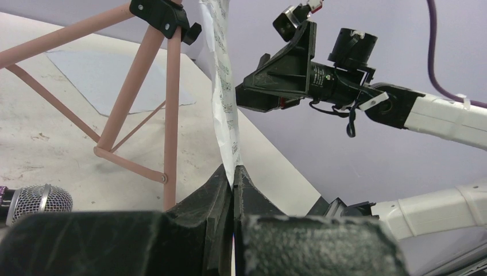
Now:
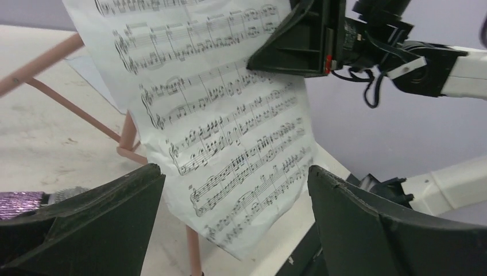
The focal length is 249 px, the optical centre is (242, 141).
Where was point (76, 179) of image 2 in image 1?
[43, 177]
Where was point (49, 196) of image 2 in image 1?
[13, 192]
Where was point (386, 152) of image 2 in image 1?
[354, 178]
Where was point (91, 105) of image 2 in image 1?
[67, 101]
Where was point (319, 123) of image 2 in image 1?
[294, 145]
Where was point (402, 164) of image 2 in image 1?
[368, 190]
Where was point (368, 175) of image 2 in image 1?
[336, 199]
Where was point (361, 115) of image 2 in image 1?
[334, 141]
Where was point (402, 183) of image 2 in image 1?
[372, 207]
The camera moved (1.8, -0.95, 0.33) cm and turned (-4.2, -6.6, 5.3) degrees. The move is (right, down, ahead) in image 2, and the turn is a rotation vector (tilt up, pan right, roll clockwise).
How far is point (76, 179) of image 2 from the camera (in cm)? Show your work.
In image 1: (43, 177)
Lens distortion: small
Corrected for the turn = (43, 177) rotated by (4.2, 6.6, -5.3) degrees = (91, 172)
Disparity in x = 91 - 76 = 15 px
Pixels from centre = 91 - 242 = -151 px
Depth = (focal length × move right - pixels from centre × move ahead) / disparity = (249 × 1.8 - (-151) × 0.33) / 15 = (448.2 - (-49.83)) / 15 = 498.03 / 15 = 33.2 cm
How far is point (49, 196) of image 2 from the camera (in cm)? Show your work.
In image 1: (13, 192)
Lens distortion: small
Corrected for the turn = (13, 192) rotated by (4.2, 6.6, -5.3) degrees = (68, 187)
Disparity in x = 68 - 49 = 19 px
Pixels from centre = 68 - 242 = -174 px
Depth = (focal length × move right - pixels from centre × move ahead) / disparity = (249 × 1.8 - (-174) × 0.33) / 19 = (448.2 - (-57.42)) / 19 = 505.62 / 19 = 26.6 cm
